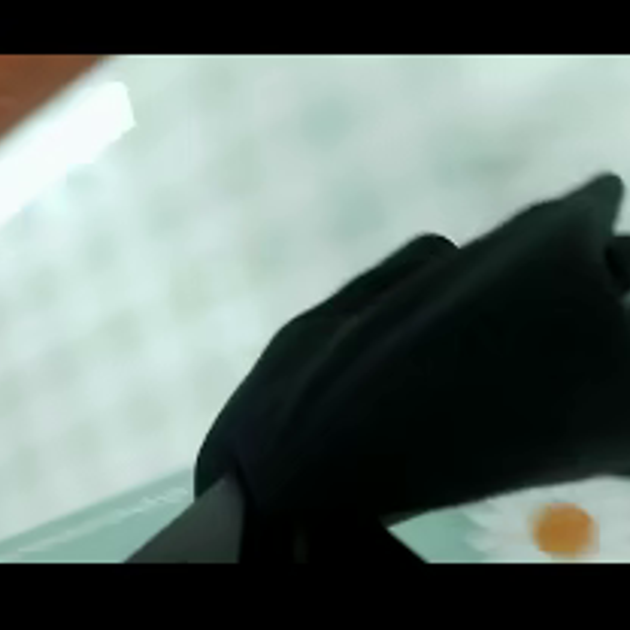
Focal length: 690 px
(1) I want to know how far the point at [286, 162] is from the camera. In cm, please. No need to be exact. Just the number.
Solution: 55
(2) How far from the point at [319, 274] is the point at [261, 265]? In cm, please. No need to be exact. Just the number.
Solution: 5
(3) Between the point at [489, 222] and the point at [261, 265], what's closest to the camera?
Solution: point at [489, 222]
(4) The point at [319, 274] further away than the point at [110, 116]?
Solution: no
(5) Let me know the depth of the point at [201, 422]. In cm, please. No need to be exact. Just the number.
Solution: 59
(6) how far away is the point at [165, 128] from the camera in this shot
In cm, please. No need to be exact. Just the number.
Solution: 60
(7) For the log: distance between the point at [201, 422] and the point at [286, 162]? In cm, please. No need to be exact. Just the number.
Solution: 23
